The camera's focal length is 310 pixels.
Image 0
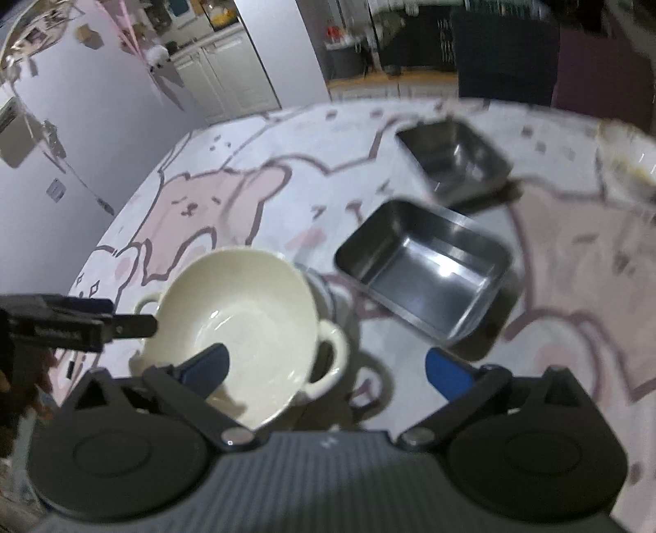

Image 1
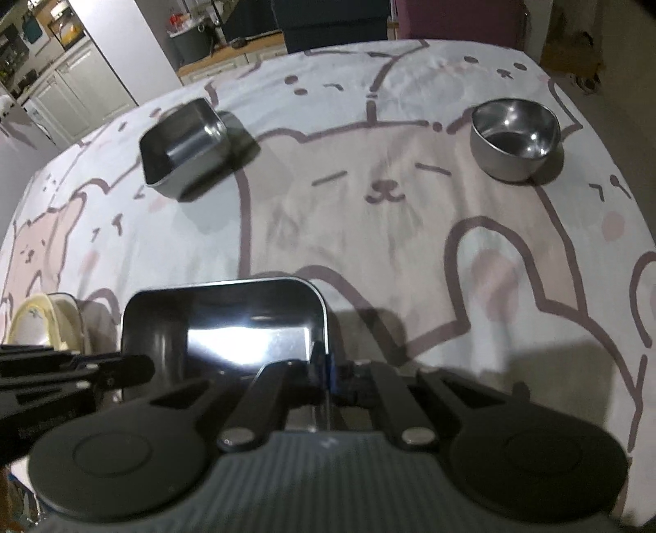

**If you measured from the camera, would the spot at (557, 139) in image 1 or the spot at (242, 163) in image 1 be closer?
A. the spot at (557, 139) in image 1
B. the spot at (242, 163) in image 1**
A

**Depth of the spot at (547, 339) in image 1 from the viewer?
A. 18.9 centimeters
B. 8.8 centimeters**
A

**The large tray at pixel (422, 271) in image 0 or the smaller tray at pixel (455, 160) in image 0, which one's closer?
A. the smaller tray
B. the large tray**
B

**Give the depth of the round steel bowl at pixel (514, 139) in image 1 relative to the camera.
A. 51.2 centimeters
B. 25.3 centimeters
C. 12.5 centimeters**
B

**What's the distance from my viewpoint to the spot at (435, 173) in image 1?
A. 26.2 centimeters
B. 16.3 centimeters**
A

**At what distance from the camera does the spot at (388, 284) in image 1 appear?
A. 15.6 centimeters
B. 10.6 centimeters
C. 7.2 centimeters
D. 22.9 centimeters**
D

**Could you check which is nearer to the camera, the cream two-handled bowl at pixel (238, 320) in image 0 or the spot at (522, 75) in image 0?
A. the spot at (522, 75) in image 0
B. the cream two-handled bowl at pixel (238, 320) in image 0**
B

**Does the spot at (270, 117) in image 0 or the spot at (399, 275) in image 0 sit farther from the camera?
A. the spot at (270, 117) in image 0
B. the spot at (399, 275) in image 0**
A

